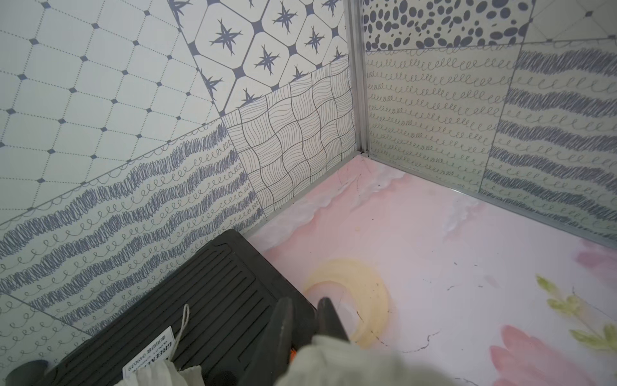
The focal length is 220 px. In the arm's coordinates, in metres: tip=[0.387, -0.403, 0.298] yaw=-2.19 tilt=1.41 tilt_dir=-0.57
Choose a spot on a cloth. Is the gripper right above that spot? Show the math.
Cloth: at (333, 361)
Going straight down, the gripper lands: below the picture
Error right in the picture: about 0.014 m
Error up in the picture: about -0.025 m, after correcting for the viewing angle (in raw pixels, the point is above the landing spot)
Picture right, in the arm's axes = (cos(yaw), sin(yaw)) = (cos(-2.19), sin(-2.19)) = (-0.580, -0.814)
Picture up, in the arm's axes = (-sin(yaw), cos(yaw)) = (0.814, -0.580)
Move = error right * picture right + error up * picture up = 0.014 * (-0.580, -0.814) + (-0.025) * (0.814, -0.580) = (-0.028, 0.003) m
New position = tip + move = (0.387, -0.403) + (-0.028, 0.003) = (0.359, -0.400) m
Distance to move = sqrt((-0.028)^2 + 0.003^2) = 0.028 m
Lined up (within 0.02 m)? 0.028 >= 0.02, so no
